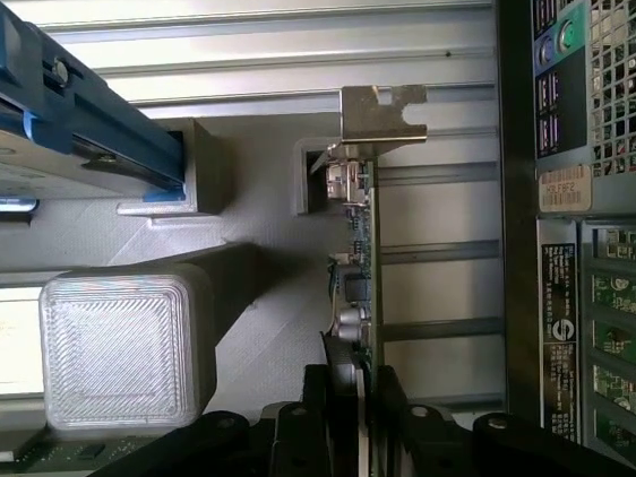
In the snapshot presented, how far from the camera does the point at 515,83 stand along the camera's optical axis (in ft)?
0.667

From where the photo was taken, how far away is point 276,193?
21.8 centimetres

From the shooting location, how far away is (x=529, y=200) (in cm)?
20.5

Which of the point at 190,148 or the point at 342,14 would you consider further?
the point at 342,14

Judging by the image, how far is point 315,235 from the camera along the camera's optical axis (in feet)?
0.716

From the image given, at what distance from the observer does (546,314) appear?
206 mm

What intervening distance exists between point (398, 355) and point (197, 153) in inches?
5.43

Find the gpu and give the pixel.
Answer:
(361,251)

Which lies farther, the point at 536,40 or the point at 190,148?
the point at 536,40

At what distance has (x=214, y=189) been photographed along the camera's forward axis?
0.201 metres

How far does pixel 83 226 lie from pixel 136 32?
0.331 feet

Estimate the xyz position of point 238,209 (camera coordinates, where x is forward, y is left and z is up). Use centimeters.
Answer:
(21.7, 3.9, 1.4)

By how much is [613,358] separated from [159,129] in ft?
0.717

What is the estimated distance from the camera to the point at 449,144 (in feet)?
0.733

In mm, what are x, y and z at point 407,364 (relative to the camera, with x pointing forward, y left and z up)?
(226, -46, -64)

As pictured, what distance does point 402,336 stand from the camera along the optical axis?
8.88 inches

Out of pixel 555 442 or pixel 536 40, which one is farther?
pixel 536 40

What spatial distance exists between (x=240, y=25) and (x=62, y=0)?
9.0 centimetres
